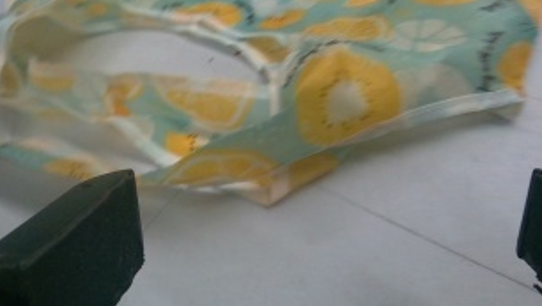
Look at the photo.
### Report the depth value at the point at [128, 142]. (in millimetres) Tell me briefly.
Maybe 201 millimetres.

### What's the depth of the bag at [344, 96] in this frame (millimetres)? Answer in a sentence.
The camera is 153 millimetres from the bag at [344, 96].

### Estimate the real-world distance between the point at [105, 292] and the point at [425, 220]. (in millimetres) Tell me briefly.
About 117 millimetres apart.

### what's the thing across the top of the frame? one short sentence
It's a thin bag with a citrus and kiwi-like fruit print.

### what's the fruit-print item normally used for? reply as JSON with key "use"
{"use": "carrying or holding items"}

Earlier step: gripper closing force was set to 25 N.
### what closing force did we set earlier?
25 N

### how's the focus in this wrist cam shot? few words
soft, somewhat blurry

